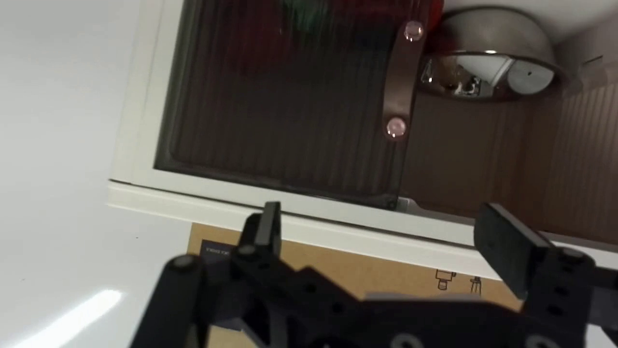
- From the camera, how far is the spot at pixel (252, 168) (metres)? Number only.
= 0.292
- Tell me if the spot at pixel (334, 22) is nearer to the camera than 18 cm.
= no
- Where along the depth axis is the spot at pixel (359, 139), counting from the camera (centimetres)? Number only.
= 28.5
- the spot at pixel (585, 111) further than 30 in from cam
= no
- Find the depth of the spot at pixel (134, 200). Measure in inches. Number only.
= 10.9
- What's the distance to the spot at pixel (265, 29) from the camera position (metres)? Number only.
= 0.295
